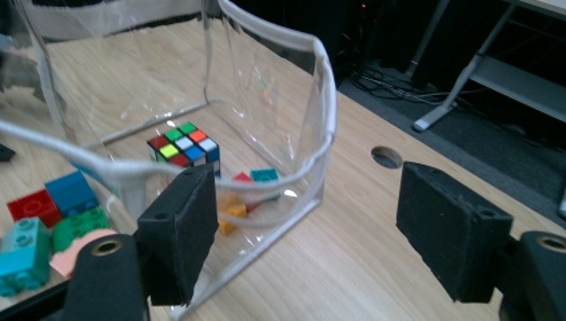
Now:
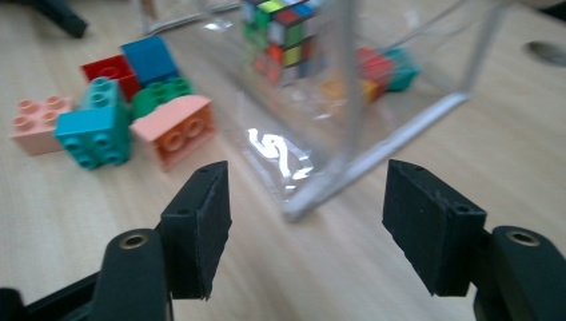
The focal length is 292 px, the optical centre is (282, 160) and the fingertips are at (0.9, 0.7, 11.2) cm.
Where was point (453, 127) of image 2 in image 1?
[306, 228]
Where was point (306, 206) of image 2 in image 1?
[186, 310]
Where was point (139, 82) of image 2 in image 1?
[60, 211]
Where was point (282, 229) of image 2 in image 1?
out of view
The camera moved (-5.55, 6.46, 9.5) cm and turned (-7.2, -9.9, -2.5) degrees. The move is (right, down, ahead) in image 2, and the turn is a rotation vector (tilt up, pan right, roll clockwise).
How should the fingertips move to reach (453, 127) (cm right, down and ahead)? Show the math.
In image 1: (306, 228)
Lens distortion: small
Corrected for the turn = (306, 228) rotated by (7.2, 9.9, 2.5) degrees = (355, 194)
Parallax in x = 355 - 453 = -98 px
Pixels from centre = 355 - 282 = 73 px
Depth = (focal length * move right - pixels from centre * move ahead) / parallax = (292 * (-5.55) - 73 * 9.5) / (-98) = (-1620.6 - 693.5) / (-98) = -2314.1 / (-98) = 23.6 cm
Right of the camera = (x - centre x) * depth / focal length = (453 - 282) * 23.6 / 292 = 13.8 cm
Down from the camera = (y - centre y) * depth / focal length = (127 - 160) * 23.6 / 292 = -2.7 cm
From the fingertips = (right, down, depth) - fingertips = (13.8, -2.7, 23.6) - (0.9, 0.7, 11.2) = (12.9, -3.4, 12.4) cm
Between the fingers? no
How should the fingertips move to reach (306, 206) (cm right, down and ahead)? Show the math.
In image 1: (186, 310)
Lens distortion: small
Corrected for the turn = (186, 310) rotated by (7.2, 9.9, 2.5) degrees = (238, 258)
Parallax in x = 238 - 306 = -68 px
Pixels from centre = 238 - 282 = -44 px
Depth = (focal length * move right - pixels from centre * move ahead) / parallax = (292 * (-5.55) - (-44) * 9.5) / (-68) = (-1620.6 - (-418)) / (-68) = -1202.6 / (-68) = 17.7 cm
Right of the camera = (x - centre x) * depth / focal length = (306 - 282) * 17.7 / 292 = 1.5 cm
Down from the camera = (y - centre y) * depth / focal length = (206 - 160) * 17.7 / 292 = 2.8 cm
From the fingertips = (right, down, depth) - fingertips = (1.5, 2.8, 17.7) - (0.9, 0.7, 11.2) = (0.6, 2.1, 6.5) cm
Between the fingers? no
